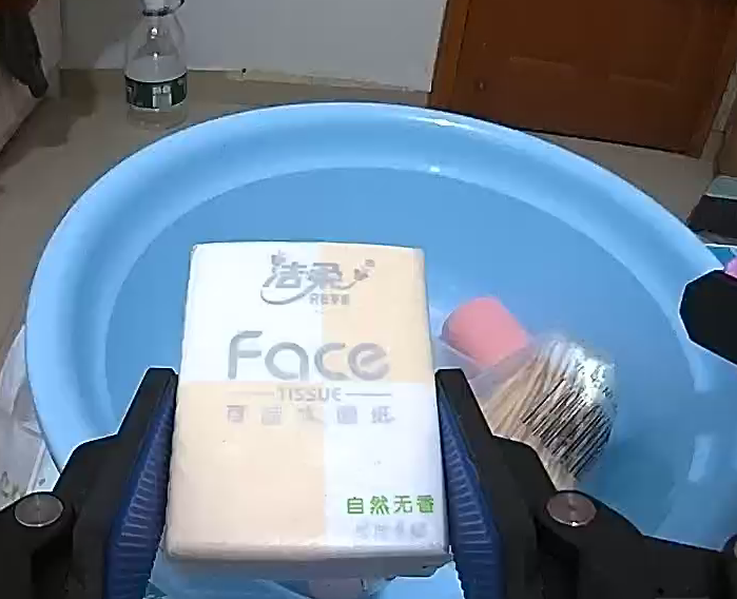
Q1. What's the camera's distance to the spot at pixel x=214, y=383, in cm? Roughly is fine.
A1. 11 cm

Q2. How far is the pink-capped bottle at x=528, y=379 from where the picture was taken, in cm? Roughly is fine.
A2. 23 cm

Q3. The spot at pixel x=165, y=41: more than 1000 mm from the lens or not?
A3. Yes

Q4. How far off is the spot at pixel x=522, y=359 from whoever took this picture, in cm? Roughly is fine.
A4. 24 cm

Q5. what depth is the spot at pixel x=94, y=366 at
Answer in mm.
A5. 181 mm

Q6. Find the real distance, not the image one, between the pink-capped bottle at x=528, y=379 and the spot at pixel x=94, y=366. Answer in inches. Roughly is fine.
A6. 6 in

